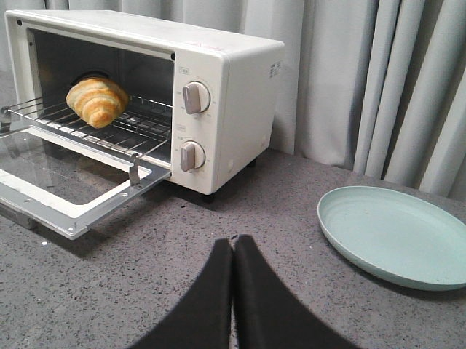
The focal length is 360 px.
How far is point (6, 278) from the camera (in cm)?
34.0
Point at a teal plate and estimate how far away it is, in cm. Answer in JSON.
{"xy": [402, 239], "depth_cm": 46.5}
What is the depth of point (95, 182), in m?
0.512
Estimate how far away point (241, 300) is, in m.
0.084
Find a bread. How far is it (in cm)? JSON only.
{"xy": [97, 99], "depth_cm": 49.1}
